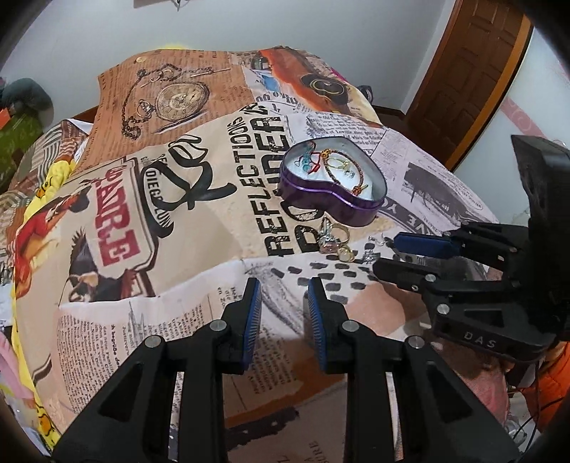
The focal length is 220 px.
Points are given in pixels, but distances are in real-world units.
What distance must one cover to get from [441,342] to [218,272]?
0.166 metres

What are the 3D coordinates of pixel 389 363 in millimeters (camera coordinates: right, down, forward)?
(37, 48, 61)

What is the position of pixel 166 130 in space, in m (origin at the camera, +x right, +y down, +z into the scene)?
(-0.237, -0.199, 0.358)

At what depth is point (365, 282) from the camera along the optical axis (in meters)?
0.151

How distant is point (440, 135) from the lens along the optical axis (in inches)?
56.57

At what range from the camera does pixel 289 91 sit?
491mm

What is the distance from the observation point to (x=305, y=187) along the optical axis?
180 mm

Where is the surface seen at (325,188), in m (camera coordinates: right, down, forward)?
(0.033, -0.034, 0.179)

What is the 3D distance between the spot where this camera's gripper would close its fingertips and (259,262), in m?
0.026

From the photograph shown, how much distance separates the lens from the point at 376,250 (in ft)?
0.588

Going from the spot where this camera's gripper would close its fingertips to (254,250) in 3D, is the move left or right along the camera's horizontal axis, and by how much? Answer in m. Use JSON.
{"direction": "left", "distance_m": 0.021}

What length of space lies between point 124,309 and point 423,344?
0.177m

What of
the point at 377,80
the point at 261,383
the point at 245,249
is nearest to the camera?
the point at 261,383

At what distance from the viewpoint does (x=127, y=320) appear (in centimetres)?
11.4

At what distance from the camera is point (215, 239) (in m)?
0.153

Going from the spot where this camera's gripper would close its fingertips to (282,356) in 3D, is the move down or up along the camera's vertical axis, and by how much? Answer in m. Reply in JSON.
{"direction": "down", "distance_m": 0.038}

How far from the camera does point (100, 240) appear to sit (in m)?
0.142

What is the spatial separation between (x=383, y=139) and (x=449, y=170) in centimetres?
105.1

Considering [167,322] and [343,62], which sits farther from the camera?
[343,62]

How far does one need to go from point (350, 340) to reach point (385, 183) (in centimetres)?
15.9

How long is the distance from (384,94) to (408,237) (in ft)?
6.796

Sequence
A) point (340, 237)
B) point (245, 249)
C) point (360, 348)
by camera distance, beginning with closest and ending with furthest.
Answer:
point (360, 348) < point (245, 249) < point (340, 237)

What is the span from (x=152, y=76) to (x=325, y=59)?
1.331 metres

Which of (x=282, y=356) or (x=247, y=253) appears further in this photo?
(x=247, y=253)

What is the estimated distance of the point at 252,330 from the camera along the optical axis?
0.268ft

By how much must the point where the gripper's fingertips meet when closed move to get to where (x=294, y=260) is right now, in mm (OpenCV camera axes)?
(7, -12, 28)

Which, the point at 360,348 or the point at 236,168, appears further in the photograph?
the point at 236,168
